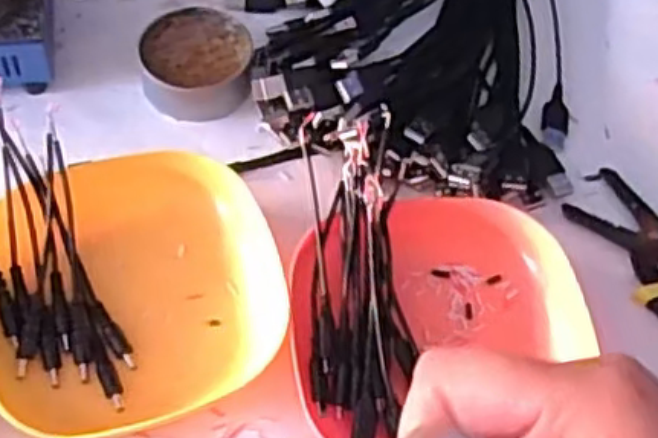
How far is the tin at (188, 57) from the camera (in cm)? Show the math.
Opposite edges: (138, 52), (253, 52)
True size ≈ 6.6 cm
Size in the image = 253 - 138 = 115 px
Focal length ≈ 920 px
Distance from the camera = focal length × true size / size in the image = 920 × 6.6 / 115 = 52.8 cm
